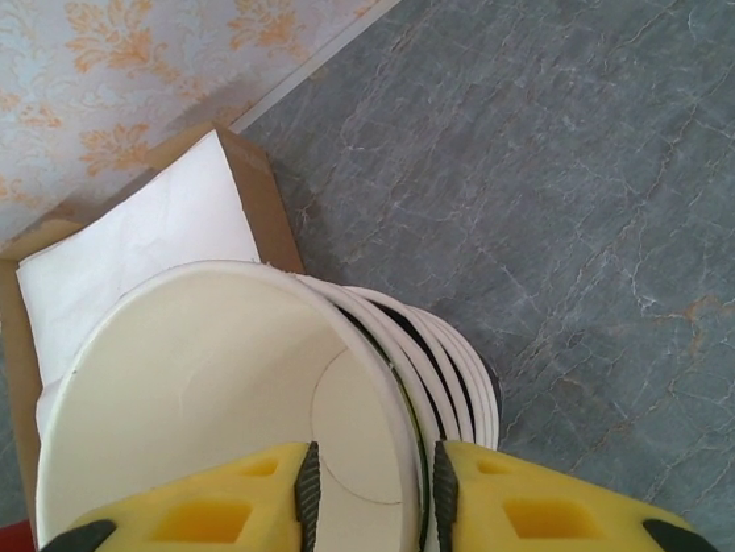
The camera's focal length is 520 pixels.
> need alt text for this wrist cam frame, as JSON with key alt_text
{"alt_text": "Yellow gripper jaws at the rim of a nested stack of pale cups, next to an open box and a patterned wall"}
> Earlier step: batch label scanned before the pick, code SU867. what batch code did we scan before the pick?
SU867
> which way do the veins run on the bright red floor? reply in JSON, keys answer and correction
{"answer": null, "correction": "The floor isn't bright red, it's grey with a marbled, veined look."}
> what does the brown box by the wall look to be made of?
cardboard
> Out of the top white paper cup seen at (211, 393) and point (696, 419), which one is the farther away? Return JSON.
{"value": "point (696, 419)"}
